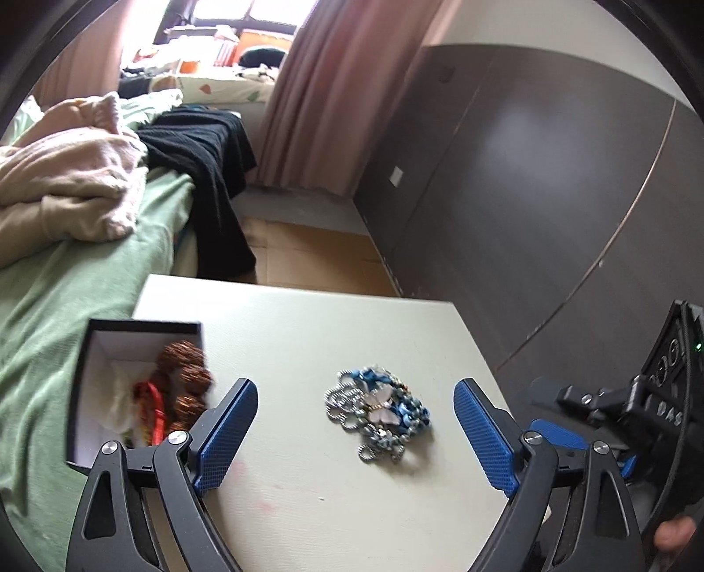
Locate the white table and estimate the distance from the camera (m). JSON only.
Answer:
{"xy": [308, 506], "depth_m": 0.165}

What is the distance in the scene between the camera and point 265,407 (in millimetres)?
214

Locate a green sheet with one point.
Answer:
(53, 317)

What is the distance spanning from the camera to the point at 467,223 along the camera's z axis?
0.832 metres

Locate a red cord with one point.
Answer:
(158,411)

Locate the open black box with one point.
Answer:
(95, 352)

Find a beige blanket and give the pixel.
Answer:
[66, 176]

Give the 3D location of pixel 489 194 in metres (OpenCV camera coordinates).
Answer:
(0.434, -0.356, 0.736)

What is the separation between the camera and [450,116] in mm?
880

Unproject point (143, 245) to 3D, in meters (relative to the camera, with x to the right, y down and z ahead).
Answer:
(-0.302, -0.087, 0.294)

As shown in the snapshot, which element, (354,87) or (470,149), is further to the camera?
(354,87)

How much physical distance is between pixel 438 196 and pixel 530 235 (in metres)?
0.454

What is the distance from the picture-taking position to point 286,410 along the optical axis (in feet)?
0.721

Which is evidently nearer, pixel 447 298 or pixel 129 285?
pixel 129 285

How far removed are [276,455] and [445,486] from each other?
0.527ft

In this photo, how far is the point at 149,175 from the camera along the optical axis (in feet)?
1.284

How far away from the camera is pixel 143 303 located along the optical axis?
22.6 cm

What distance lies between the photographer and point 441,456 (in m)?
0.232

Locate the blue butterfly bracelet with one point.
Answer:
[379,407]

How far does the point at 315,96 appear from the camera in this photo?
3.628ft

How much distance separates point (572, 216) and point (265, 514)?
2.584ft

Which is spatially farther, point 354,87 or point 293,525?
point 354,87

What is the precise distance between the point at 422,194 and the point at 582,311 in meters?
0.806
